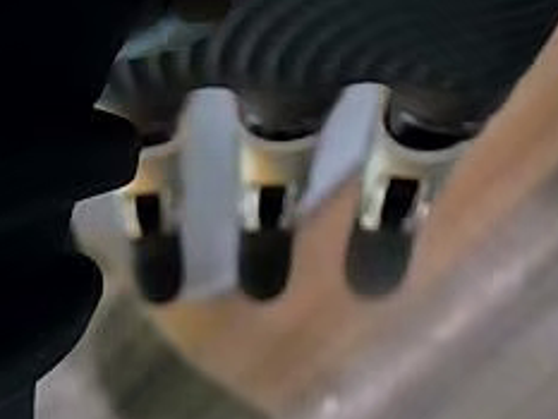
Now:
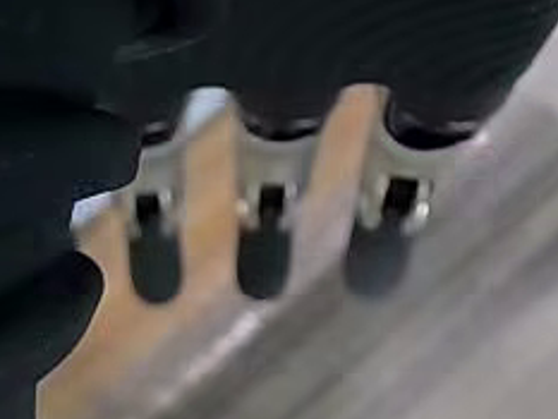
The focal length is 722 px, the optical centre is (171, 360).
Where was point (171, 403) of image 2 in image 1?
[445, 344]
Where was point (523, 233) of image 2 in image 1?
out of view
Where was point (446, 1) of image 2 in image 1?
on the gripper
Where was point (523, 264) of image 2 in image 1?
out of view
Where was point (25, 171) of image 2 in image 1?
on the gripper
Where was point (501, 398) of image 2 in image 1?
out of view
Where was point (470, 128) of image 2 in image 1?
on the gripper
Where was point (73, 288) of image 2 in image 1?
on the gripper
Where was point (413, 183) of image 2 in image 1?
on the gripper
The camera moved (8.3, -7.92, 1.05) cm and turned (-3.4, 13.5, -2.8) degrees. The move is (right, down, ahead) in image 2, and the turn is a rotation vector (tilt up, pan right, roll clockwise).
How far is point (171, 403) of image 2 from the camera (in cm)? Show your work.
Match in image 1: (445, 344)
Lens distortion: small
With the camera's turn undone = (445, 344) rotated by (3.4, -13.5, 2.8) degrees = (265, 312)
Parallax in x = 265 - 171 = 94 px
Pixels from centre = 265 - 171 = 94 px
Depth = (focal length × move right - pixels from centre × move ahead) / parallax = (722 × 8.3 - 94 × 1.05) / 94 = (5992.6 - 98.7) / 94 = 5893.9 / 94 = 62.7 cm
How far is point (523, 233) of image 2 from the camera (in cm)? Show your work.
Match in image 1: out of view, so can't triangulate
Depth ≈ 59.8 cm
